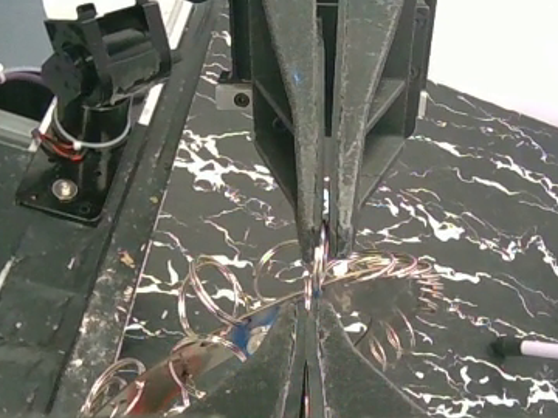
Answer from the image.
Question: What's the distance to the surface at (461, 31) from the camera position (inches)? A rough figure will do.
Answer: around 30in

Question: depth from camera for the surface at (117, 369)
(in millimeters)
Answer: around 461mm

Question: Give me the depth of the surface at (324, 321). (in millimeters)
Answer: around 128mm

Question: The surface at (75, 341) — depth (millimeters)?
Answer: around 467mm

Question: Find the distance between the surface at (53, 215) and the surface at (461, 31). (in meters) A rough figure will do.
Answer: around 0.54m

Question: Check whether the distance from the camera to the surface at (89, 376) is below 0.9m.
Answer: yes

